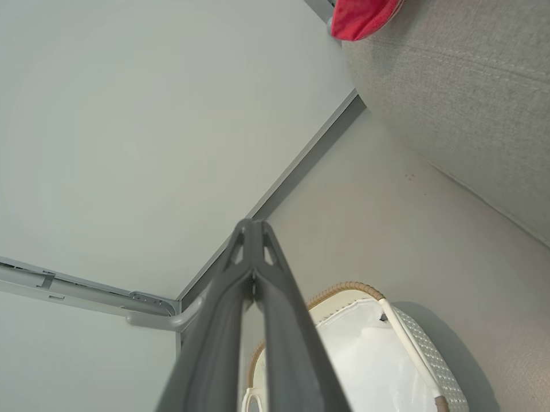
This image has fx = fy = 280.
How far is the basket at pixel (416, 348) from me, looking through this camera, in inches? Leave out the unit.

13.1

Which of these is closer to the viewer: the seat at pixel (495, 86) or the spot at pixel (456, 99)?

seat at pixel (495, 86)

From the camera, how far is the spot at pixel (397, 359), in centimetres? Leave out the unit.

40.9

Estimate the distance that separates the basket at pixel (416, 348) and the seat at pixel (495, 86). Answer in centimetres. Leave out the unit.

28.1

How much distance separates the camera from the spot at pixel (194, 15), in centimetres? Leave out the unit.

56.1

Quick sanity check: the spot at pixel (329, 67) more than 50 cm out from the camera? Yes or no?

Yes.

